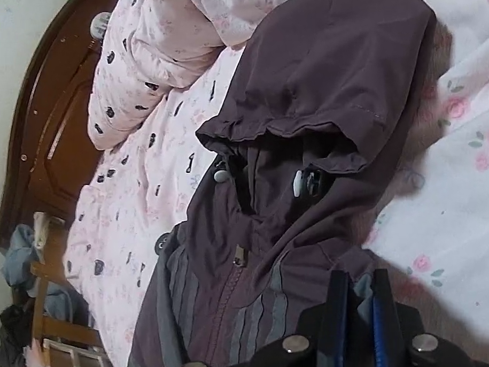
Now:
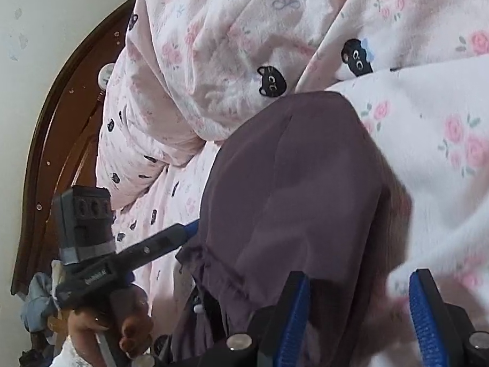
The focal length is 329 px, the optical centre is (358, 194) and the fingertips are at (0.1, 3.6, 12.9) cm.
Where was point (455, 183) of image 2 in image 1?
out of view
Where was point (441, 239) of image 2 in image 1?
[486, 42]
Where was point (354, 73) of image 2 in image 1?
out of view
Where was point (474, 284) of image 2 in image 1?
out of view
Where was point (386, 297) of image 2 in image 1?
[437, 99]
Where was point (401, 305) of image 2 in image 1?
[448, 110]
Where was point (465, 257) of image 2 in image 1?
out of view
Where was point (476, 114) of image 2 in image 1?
out of view
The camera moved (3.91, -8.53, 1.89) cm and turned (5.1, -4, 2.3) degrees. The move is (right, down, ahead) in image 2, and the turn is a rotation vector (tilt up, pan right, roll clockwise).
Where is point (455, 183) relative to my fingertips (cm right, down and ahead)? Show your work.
Match in image 1: out of view, so can't triangulate
Depth ≈ 13.3 cm
Right of the camera = (x − centre x) × depth ÷ focal length = (455 − 358) × 13.3 ÷ 329 = 3.9 cm
Down from the camera = (y − centre y) × depth ÷ focal length = (183 − 194) × 13.3 ÷ 329 = -0.4 cm
Offset = (right, down, depth) − fingertips = (3.9, -0.4, 13.3) − (0.1, 3.6, 12.9) = (3.8, -4.0, 0.4) cm
If I closed now, would that point be between the fingertips? no
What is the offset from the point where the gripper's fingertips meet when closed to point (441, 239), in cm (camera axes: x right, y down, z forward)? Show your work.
Match in image 1: (486, 42)
Lens distortion: too large to triangulate
Depth ≈ 13.0 cm
Right of the camera ≈ 3.4 cm
Down from the camera ≈ 1.9 cm
Offset = (right, down, depth) − fingertips = (3.4, 1.9, 13.0) − (0.1, 3.6, 12.9) = (3.3, -1.7, 0.1) cm
If I closed now, would that point be between the fingertips? maybe
